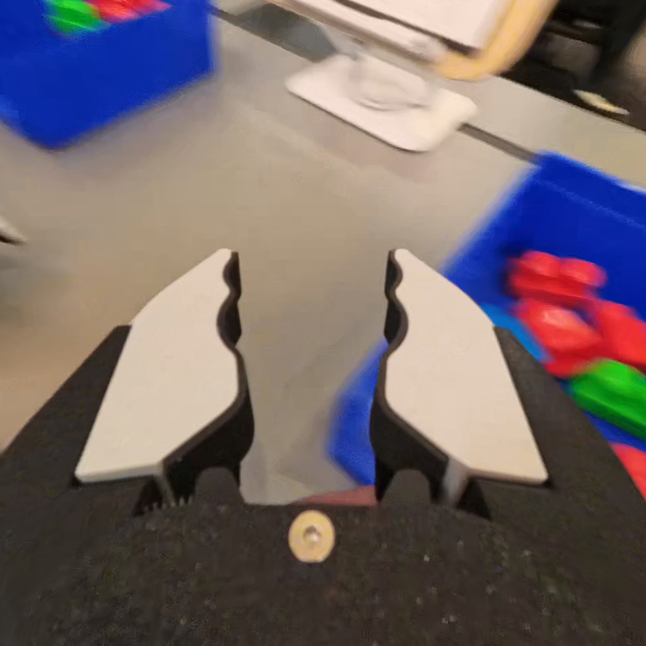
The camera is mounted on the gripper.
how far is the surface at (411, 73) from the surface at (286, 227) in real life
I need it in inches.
15.1 in
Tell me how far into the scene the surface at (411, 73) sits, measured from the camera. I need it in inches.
21.4 in
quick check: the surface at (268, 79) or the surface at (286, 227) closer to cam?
The surface at (286, 227)
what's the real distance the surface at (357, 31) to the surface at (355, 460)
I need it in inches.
15.9 in
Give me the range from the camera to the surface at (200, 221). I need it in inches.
14.6 in
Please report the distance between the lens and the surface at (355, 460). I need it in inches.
8.9 in
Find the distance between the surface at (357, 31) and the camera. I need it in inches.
13.9 in
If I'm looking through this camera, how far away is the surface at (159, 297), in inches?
3.9 in
